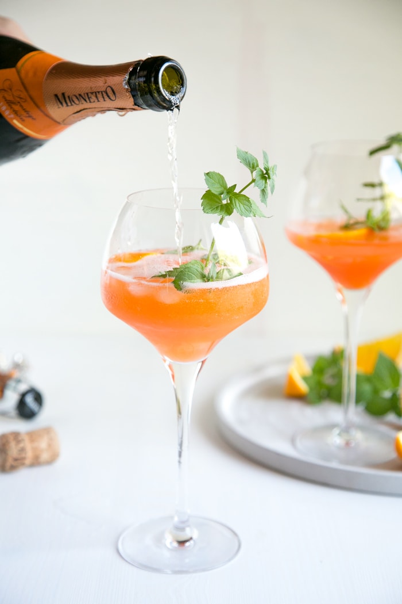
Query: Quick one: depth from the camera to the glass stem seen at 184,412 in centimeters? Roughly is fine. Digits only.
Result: 70
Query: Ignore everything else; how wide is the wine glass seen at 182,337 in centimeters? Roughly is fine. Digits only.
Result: 9
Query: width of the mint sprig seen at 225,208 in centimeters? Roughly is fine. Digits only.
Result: 4
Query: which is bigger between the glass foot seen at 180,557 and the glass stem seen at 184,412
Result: glass stem
